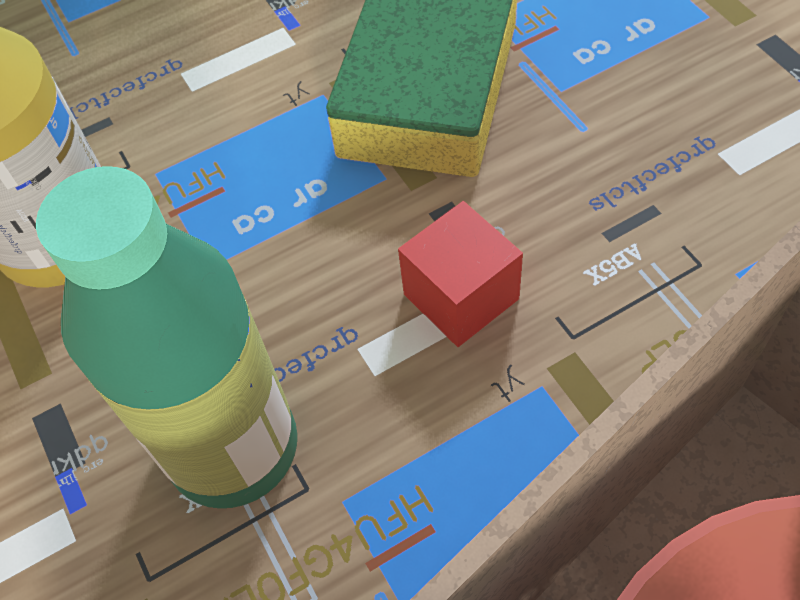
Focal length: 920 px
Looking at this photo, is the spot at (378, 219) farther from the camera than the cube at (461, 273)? yes
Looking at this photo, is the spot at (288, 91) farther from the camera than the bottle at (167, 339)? yes
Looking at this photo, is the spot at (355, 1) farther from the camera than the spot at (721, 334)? yes
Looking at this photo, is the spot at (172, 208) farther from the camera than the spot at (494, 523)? yes
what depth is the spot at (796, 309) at Close to 30.5 cm.
